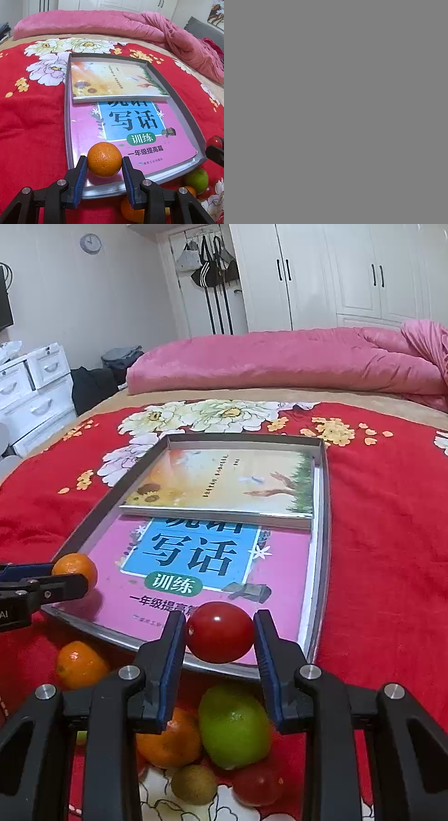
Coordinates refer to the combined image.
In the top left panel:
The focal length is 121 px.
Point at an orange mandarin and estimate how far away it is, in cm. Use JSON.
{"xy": [104, 159], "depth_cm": 11.1}
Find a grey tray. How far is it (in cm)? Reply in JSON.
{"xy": [184, 109], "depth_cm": 21.2}
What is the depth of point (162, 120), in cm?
21.3
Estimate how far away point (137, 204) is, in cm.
6.4
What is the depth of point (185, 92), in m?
0.29
